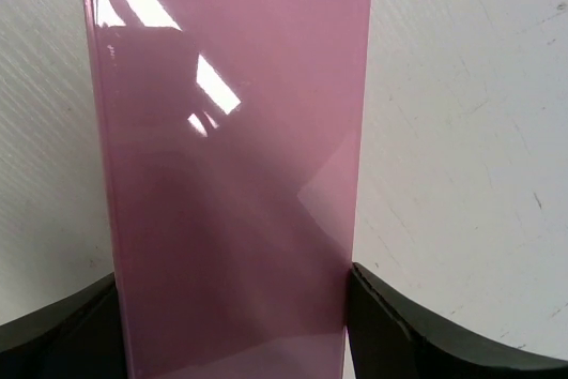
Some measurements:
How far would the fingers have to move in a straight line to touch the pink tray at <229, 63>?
approximately 2.9 inches
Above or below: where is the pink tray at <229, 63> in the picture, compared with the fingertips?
above
